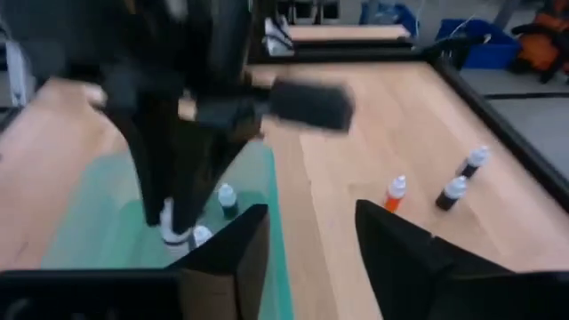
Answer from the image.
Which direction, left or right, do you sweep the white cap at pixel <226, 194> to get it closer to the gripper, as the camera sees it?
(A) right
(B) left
(A)

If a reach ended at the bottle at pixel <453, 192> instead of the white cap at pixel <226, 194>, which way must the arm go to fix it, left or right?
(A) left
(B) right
(A)

